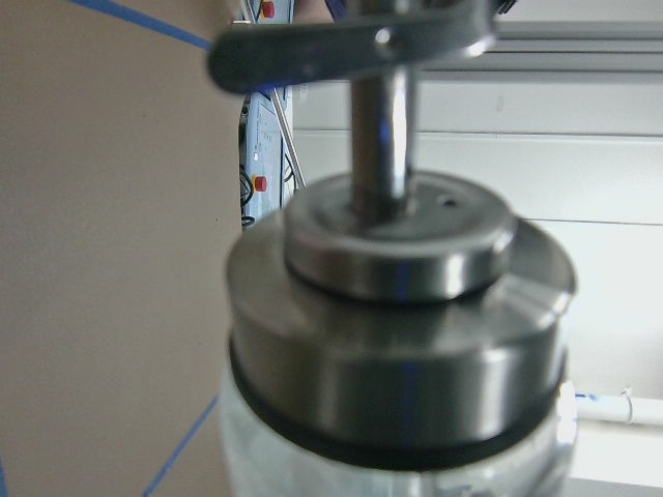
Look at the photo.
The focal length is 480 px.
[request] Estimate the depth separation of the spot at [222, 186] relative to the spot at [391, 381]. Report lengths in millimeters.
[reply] Approx. 412 mm.
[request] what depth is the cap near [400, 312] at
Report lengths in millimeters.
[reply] Approx. 162 mm.
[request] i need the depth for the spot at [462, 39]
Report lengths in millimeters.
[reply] Approx. 139 mm.
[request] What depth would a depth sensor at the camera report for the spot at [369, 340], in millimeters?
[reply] Approx. 151 mm.
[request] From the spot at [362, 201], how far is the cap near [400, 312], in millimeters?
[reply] Approx. 43 mm.
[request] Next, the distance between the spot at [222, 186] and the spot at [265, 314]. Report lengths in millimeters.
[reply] Approx. 423 mm.
